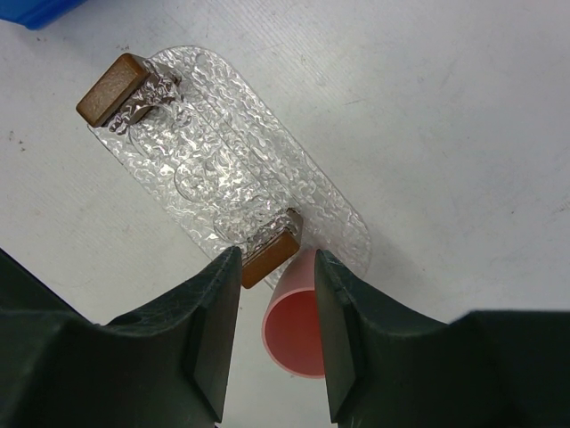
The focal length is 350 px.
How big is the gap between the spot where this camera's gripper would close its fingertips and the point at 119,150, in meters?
0.19

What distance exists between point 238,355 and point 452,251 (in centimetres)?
25.9

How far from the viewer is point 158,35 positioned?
0.31m

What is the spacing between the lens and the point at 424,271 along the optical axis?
353mm

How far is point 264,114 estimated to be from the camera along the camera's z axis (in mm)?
324

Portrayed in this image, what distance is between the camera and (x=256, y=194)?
336mm

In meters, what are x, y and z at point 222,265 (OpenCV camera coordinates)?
(-0.021, 0.018, 0.120)

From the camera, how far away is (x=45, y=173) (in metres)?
0.36

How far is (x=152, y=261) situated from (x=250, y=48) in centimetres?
23.7

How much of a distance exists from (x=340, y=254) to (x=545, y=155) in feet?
0.68

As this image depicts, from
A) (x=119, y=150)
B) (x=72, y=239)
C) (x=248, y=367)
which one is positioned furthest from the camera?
(x=248, y=367)

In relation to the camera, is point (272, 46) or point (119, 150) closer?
point (119, 150)

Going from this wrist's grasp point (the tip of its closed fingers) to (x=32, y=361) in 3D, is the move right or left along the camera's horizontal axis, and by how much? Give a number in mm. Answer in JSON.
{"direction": "left", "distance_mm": 19}

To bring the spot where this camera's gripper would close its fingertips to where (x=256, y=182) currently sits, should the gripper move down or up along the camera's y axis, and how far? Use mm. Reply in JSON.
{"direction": "up", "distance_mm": 48}

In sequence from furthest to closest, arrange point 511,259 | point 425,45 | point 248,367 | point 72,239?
point 248,367 → point 72,239 → point 511,259 → point 425,45

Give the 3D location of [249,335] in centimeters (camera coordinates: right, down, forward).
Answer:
(-3.7, 13.7, 39.2)

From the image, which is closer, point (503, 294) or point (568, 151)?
point (568, 151)

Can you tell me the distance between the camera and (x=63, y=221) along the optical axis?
373mm

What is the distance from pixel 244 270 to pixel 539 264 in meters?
0.29

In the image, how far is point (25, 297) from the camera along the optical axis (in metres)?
0.40

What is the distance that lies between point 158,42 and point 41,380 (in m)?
0.34

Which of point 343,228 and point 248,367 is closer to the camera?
point 343,228

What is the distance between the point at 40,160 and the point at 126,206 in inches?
3.91

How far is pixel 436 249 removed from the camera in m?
0.35

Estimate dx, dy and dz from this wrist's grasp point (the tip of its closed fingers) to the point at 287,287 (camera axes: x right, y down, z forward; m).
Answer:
(0.006, 0.037, 0.112)

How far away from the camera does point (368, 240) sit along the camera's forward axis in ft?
1.14

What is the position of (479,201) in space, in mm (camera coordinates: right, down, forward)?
(186, -10, 330)
